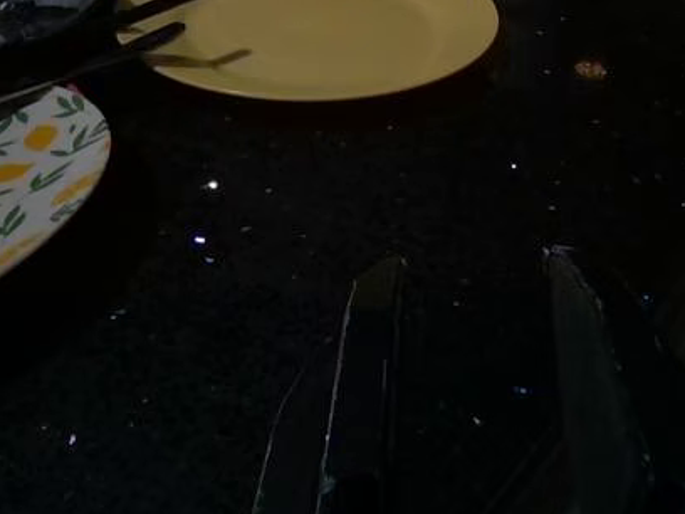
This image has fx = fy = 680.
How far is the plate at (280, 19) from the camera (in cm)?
38.0
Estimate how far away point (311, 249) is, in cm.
24.4
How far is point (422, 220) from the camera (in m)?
0.264
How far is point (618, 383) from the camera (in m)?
0.074
